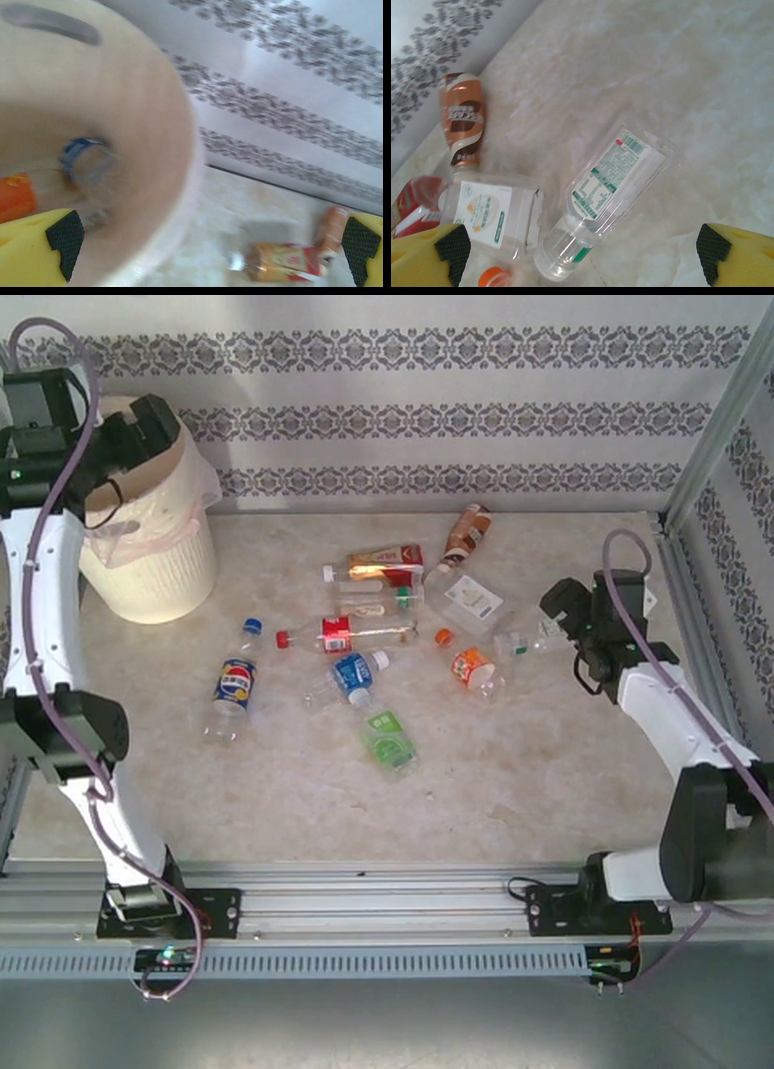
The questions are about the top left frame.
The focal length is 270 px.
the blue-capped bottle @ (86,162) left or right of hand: left
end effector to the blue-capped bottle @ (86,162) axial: 23 cm
